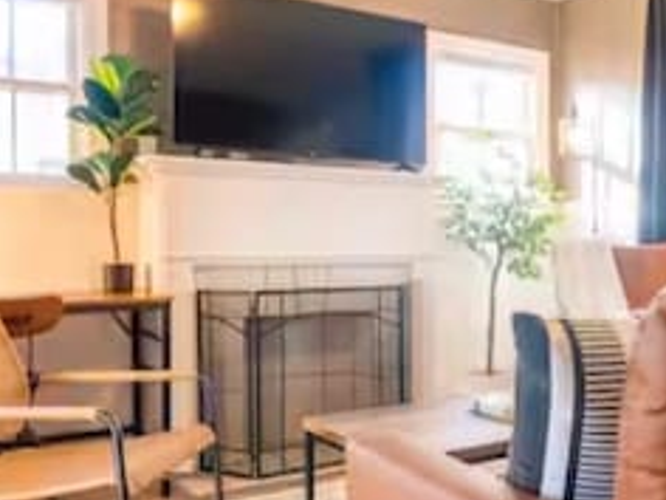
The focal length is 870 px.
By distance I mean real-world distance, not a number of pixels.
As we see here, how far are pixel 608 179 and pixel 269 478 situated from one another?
2514 mm

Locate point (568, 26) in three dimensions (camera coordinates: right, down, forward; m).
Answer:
(1.43, -1.34, 5.08)

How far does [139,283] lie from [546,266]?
85.5 inches

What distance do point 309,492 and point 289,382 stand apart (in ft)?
5.19

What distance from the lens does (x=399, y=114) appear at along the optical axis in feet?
14.8

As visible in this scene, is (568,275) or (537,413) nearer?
(537,413)

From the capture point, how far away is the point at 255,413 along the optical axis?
389 cm

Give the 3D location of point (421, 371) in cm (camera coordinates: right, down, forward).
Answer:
(46, 60, 428)

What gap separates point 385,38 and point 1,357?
97.2 inches

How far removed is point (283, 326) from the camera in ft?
13.6

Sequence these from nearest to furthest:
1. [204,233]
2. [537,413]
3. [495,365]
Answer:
1. [537,413]
2. [204,233]
3. [495,365]

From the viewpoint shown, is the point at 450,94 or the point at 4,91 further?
the point at 450,94

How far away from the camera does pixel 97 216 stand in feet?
13.0

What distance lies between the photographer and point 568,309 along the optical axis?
448 centimetres

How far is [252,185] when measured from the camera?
3959 mm

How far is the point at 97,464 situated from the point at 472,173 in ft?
9.31

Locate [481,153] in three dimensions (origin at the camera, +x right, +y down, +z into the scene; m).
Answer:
(0.86, -0.55, 4.90)

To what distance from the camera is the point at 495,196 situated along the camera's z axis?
4408 mm

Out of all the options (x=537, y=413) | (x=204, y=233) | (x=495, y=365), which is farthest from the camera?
(x=495, y=365)

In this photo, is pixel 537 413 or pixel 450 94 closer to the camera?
pixel 537 413

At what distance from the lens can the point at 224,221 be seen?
388 cm

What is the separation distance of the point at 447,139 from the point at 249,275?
4.92ft

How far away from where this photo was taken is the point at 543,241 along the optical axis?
4.38m
